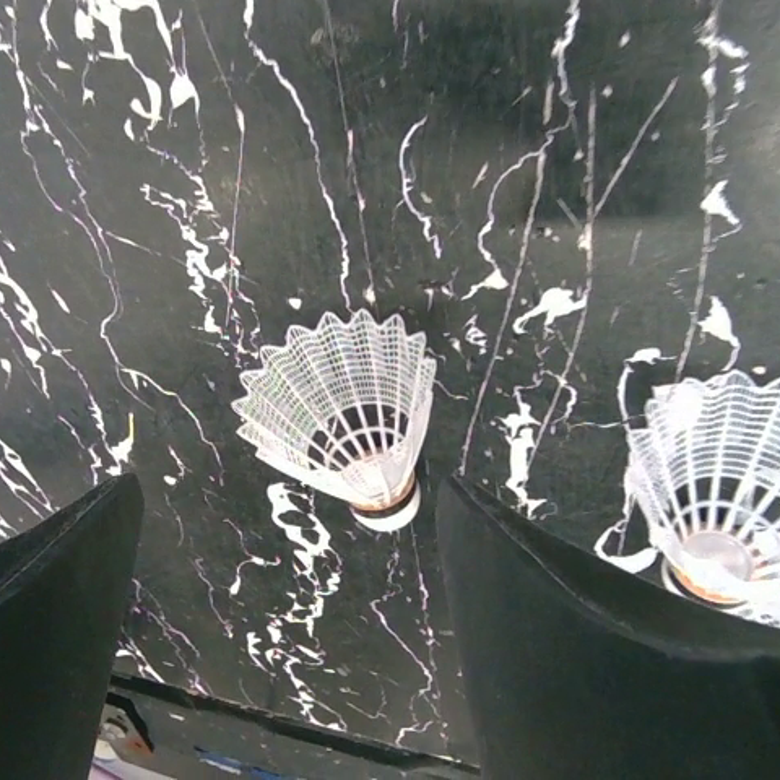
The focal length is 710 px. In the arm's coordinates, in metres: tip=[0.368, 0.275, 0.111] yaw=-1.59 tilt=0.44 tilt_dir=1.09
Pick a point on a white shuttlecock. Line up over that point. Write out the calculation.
White shuttlecock: pixel (766, 486)
Where the gripper would land: (408, 288)
Gap right in the picture ≈ 0.116 m
Gap up in the picture ≈ -0.044 m
Picture right, in the arm's axes = (cos(yaw), sin(yaw)) = (cos(-1.59), sin(-1.59)) = (-0.019, -1.000)
Picture up, in the arm's axes = (-sin(yaw), cos(yaw)) = (1.000, -0.019)
Move = gap right × picture right + gap up × picture up = 0.116 × (-0.019, -1.000) + (-0.044) × (1.000, -0.019) = (-0.046, -0.115) m
New position = tip + move = (0.368, 0.275) + (-0.046, -0.115) = (0.322, 0.160) m
Distance to move = √((-0.046)² + (-0.115)²) = 0.124 m
Lined up already (within 0.02 m)? 0.124 ≥ 0.02, so no
